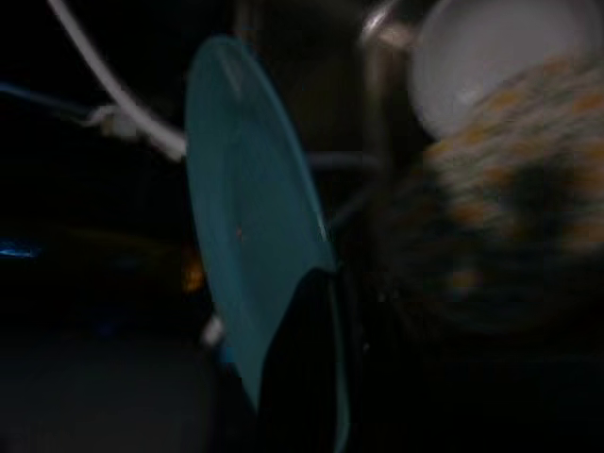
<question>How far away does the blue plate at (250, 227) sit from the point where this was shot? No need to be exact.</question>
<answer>Roughly 8in.</answer>
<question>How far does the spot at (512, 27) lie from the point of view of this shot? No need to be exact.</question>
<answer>Roughly 12in.</answer>
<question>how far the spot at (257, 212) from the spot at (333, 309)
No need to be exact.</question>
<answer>Roughly 4in.</answer>
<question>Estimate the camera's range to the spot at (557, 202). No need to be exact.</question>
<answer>Roughly 9in.</answer>
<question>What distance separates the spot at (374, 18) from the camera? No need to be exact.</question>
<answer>Roughly 18in.</answer>
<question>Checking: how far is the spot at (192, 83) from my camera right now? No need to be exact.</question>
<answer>Roughly 7in.</answer>
